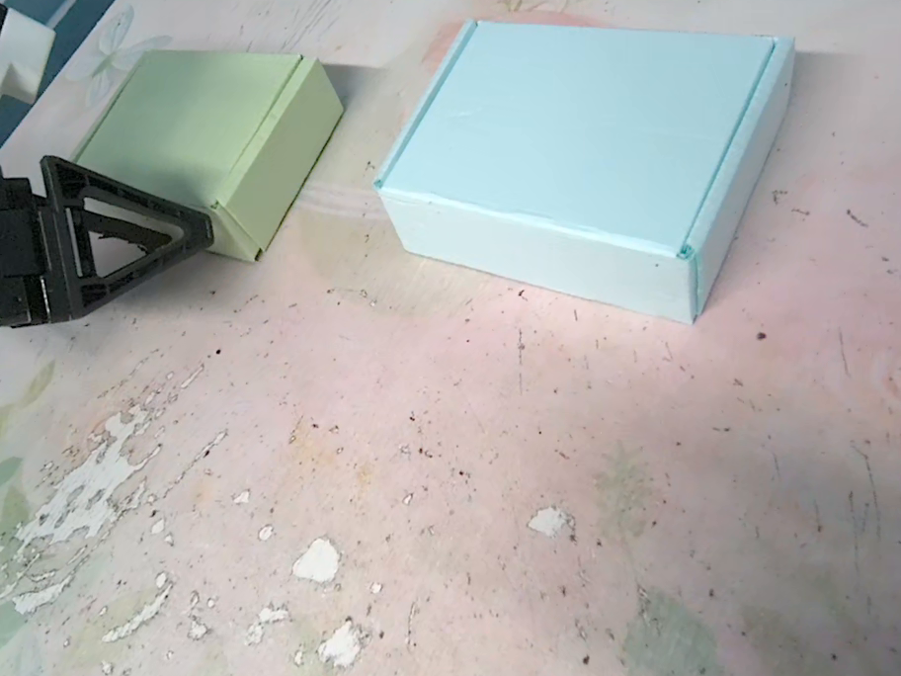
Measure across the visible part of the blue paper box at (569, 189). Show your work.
Actual size ≈ 11.3 cm
Opposite edges: (544, 288), (611, 29)
Size in pixels = √((611 − 544)² + (288 − 29)²) = 268 px
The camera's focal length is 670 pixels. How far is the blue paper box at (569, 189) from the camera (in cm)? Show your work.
Depth = focal length × actual size ÷ size in pixels = 670 × 11.3 ÷ 268 = 28.3 cm
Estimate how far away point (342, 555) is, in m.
0.285
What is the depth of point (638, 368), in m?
0.273
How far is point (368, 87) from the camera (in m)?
0.422
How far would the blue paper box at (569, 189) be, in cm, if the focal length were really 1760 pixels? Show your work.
Depth = focal length × actual size ÷ size in pixels = 1760 × 11.3 ÷ 268 = 74.2 cm
